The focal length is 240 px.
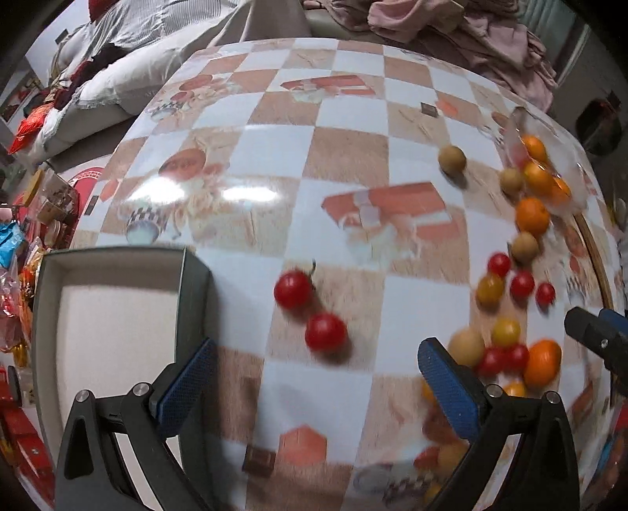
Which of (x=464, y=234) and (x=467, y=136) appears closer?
(x=464, y=234)

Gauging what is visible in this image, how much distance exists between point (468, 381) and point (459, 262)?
10.8 centimetres

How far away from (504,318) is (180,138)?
32.7cm

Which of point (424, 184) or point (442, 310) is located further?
point (424, 184)

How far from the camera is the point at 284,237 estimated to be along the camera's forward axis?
0.528 ft

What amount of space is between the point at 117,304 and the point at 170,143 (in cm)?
16.8

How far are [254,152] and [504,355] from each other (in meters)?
0.245

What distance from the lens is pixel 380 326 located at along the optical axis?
0.470 feet

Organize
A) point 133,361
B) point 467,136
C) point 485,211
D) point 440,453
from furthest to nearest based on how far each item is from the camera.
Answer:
point 467,136 > point 485,211 > point 133,361 > point 440,453

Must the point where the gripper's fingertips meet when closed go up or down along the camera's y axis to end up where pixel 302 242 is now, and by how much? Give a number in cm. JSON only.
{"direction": "up", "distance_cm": 5.2}

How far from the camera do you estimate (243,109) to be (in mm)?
204

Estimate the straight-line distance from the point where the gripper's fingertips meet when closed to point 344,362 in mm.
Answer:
28

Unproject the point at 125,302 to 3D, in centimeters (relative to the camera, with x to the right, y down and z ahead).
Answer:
(-15.0, 2.6, 14.6)

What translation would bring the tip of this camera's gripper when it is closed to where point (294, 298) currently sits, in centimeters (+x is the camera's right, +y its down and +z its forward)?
(-1.2, -1.9, 0.3)

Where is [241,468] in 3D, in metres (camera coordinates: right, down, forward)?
(-0.050, 0.134, 0.116)

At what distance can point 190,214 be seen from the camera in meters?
0.168

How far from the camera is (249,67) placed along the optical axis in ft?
0.775

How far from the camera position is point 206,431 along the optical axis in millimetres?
124

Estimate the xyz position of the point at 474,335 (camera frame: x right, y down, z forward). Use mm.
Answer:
(94, 40, 119)

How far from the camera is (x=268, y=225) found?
0.164 meters

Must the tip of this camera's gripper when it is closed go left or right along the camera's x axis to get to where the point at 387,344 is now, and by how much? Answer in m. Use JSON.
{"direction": "right", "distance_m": 0.044}

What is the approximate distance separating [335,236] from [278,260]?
4.1cm

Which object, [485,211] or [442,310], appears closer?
[442,310]

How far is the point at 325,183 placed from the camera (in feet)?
0.566

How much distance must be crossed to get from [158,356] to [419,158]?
0.257 meters

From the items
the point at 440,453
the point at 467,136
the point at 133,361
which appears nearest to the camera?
the point at 440,453

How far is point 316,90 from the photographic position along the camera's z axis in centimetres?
21.1
